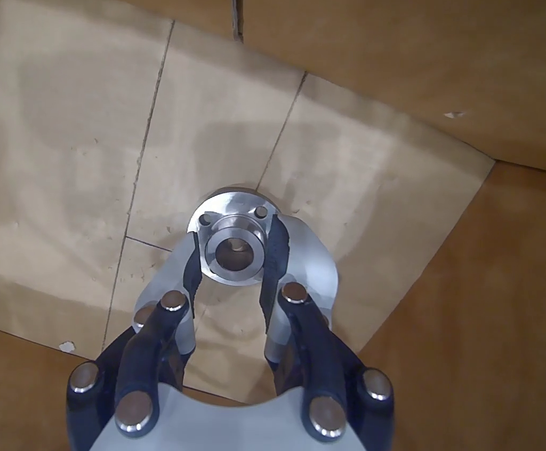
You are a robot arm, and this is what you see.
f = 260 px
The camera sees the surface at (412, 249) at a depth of 159 millimeters.
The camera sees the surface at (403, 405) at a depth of 143 millimeters.
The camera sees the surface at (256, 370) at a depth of 182 millimeters.
